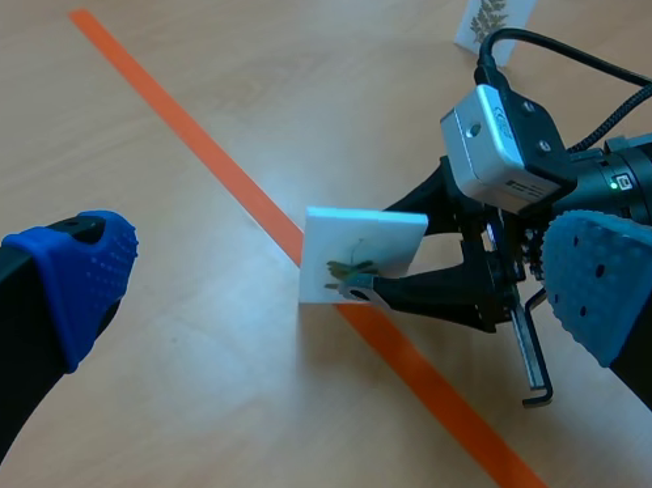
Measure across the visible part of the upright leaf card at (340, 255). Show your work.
True size ≈ 5.9 cm
Endpoints: (302, 254), (412, 258)
Apparent size = √((412 - 302)² + (258 - 254)²) = 110 px
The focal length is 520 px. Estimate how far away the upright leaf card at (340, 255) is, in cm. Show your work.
Depth = focal length × true size / apparent size = 520 × 5.9 / 110 = 27.9 cm
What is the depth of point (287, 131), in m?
0.42
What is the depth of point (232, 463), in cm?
26.7
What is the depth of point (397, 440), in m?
0.28
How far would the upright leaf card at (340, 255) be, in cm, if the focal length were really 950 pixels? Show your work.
Depth = focal length × true size / apparent size = 950 × 5.9 / 110 = 51.0 cm
